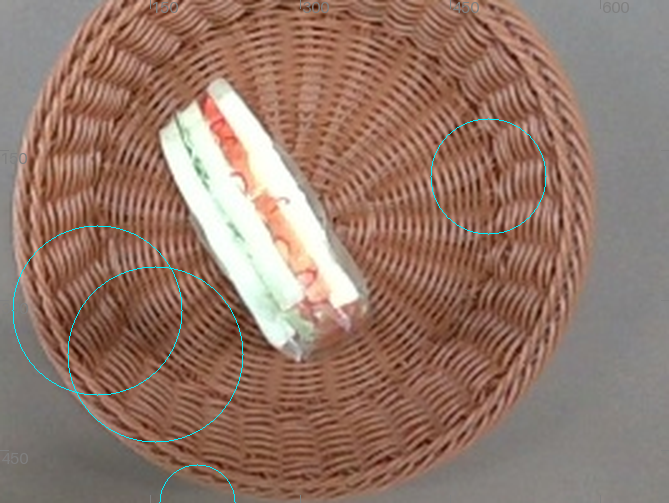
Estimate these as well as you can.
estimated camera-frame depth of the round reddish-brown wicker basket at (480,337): 0.551 m
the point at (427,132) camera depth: 0.545 m
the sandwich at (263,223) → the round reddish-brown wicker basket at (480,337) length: 0.159 m
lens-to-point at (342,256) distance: 0.462 m
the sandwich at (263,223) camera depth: 0.457 m
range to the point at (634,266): 0.582 m
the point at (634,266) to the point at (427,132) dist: 0.145 m
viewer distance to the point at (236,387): 0.558 m
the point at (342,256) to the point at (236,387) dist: 0.136 m
